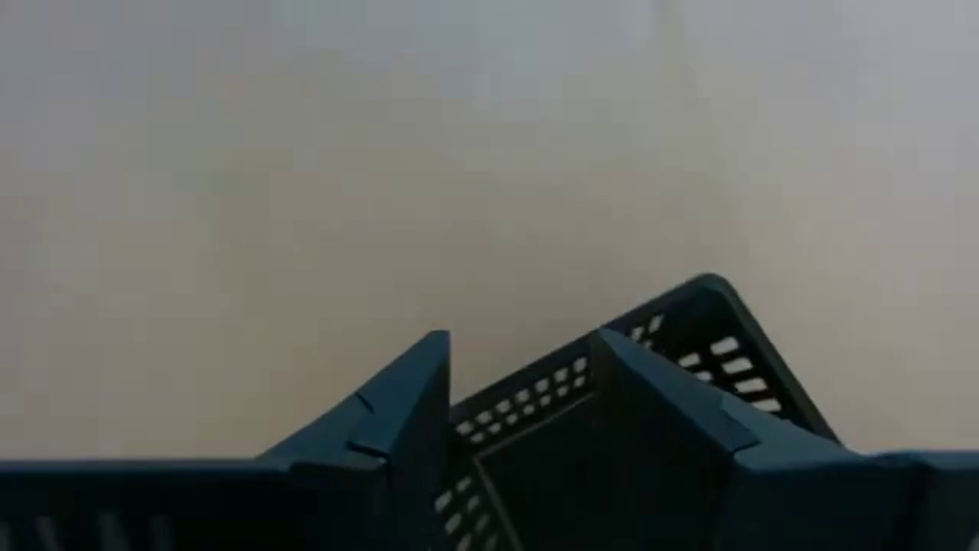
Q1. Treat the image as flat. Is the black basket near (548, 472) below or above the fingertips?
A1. In the image, the black basket near (548, 472) is below the fingertips.

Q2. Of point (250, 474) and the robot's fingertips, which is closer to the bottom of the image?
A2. Point (250, 474) is nearer the bottom of the image than the robot's fingertips.

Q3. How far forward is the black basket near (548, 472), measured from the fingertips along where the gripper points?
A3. The black basket near (548, 472): 59 mm.

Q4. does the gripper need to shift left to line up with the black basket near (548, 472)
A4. no

